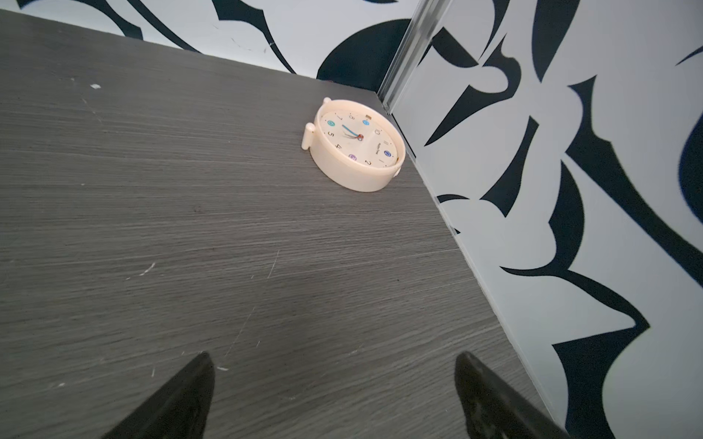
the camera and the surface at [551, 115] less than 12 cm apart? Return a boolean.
false
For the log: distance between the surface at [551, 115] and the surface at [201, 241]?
37.3 cm
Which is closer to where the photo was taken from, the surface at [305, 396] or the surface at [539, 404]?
the surface at [305, 396]
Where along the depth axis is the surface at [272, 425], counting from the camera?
15.4 cm
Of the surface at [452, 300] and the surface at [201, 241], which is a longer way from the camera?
the surface at [452, 300]
